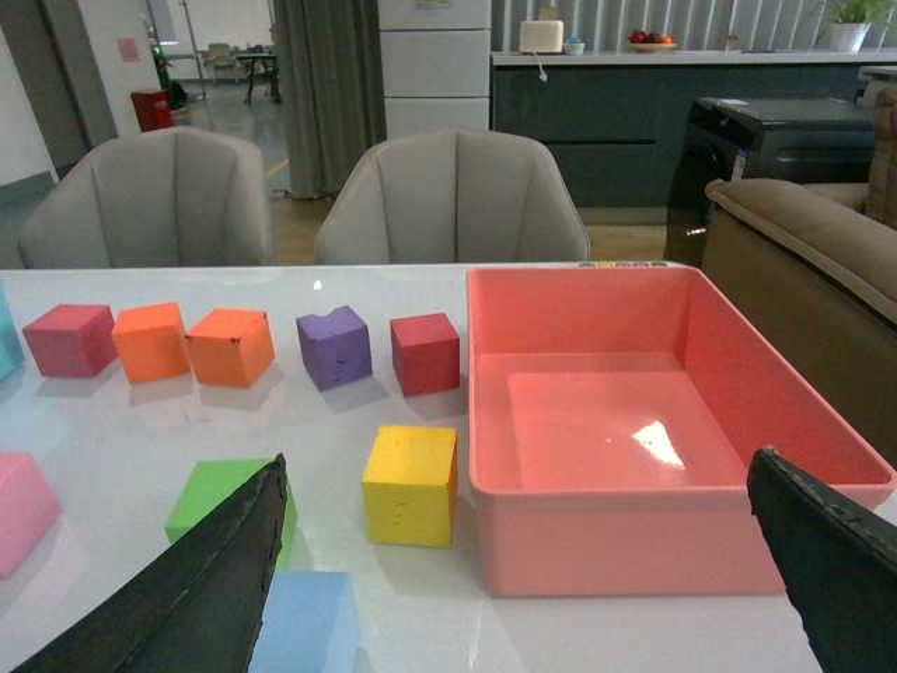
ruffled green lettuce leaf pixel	no ruffled green lettuce leaf visible
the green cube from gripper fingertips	33.0 cm
